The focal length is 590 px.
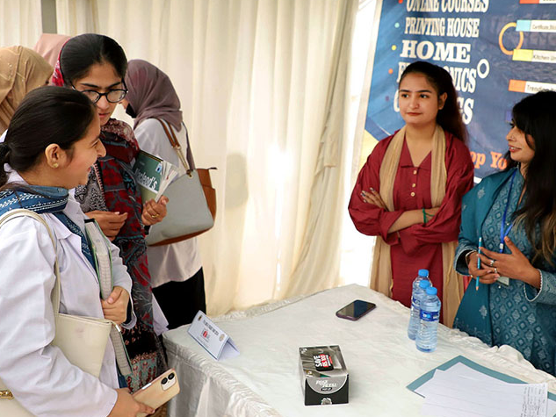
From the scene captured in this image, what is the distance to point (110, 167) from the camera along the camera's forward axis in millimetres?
1709

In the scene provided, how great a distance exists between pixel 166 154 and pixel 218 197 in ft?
4.01

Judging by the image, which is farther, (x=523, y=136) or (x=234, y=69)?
(x=234, y=69)

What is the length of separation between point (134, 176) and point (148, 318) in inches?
17.4

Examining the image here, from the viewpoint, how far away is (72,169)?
4.22ft

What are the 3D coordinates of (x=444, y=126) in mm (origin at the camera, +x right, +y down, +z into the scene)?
(707, -346, 2506)

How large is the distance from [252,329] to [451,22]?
2.15 metres

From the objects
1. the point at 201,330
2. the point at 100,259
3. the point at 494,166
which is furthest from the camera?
the point at 494,166

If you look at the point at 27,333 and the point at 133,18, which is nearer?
the point at 27,333

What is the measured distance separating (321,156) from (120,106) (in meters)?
1.41

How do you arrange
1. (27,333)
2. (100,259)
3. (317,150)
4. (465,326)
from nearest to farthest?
(27,333) → (100,259) → (465,326) → (317,150)

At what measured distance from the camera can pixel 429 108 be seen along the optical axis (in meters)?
2.38

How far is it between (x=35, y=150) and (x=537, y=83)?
238 cm

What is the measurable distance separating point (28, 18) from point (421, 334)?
233 cm

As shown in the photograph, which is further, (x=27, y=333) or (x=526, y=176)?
(x=526, y=176)

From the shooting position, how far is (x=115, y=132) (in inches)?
69.1

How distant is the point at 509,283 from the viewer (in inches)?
78.9

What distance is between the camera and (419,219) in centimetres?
236

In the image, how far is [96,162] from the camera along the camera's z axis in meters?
1.69

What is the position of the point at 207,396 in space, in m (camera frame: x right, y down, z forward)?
(-0.19, 0.52, 1.61)

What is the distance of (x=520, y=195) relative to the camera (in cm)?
201

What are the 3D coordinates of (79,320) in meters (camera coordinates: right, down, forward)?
(-0.41, 0.23, 1.21)

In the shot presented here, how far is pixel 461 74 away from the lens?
10.4 ft
